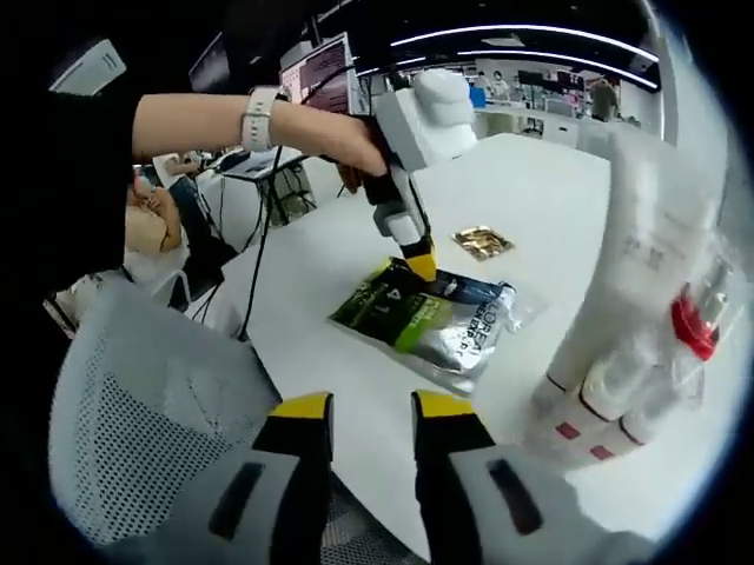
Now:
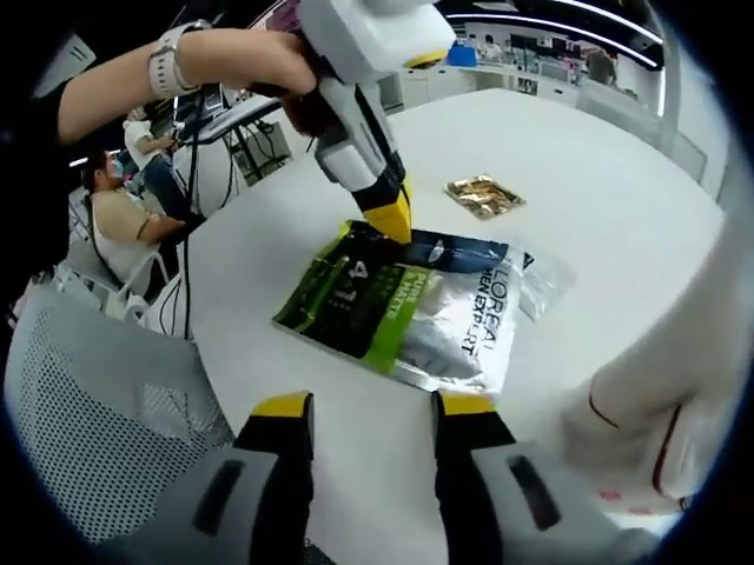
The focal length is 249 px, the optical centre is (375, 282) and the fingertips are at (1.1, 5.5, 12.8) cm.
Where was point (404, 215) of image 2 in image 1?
[434, 262]
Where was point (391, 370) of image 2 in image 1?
[409, 360]
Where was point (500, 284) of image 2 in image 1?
[491, 314]
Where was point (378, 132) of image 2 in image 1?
[417, 201]
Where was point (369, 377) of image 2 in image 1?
[393, 364]
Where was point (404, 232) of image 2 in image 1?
[432, 273]
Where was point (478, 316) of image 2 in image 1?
[471, 332]
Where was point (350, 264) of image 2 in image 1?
[388, 289]
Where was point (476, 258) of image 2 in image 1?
[478, 294]
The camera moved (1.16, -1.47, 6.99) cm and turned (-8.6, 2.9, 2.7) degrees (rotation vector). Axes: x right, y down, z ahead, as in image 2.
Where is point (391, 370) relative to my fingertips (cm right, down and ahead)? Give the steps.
Match in image 1: (409, 360)
Lens distortion: small
Without the rotation = (409, 360) rotated by (8.6, -2.9, -2.7) degrees = (398, 319)
Parallax in y = 319 - 370 = -51 px
Pixels from centre = 319 - 282 = 37 px
Depth = (focal length * move down - pixels from centre * move ahead) / parallax = (249 * (-1.47) - 37 * 6.99) / (-51) = (-366.03 - 258.63) / (-51) = -624.66 / (-51) = 12.2 cm
Right of the camera: about 0.8 cm
Down from the camera: about 4.5 cm
Offset = (right, down, depth) - fingertips = (0.8, 4.5, 12.2) - (1.1, 5.5, 12.8) = (-0.3, -1.0, -0.6) cm
Between the fingers? maybe
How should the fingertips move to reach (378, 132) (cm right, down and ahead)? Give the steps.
Match in image 1: (417, 201)
Lens distortion: too large to triangulate
Depth: about 16.0 cm
Right of the camera: about 0.3 cm
Down from the camera: about -11.1 cm
Offset = (right, down, depth) - fingertips = (0.3, -11.1, 16.0) - (1.1, 5.5, 12.8) = (-0.8, -16.6, 3.2) cm
Between the fingers? no
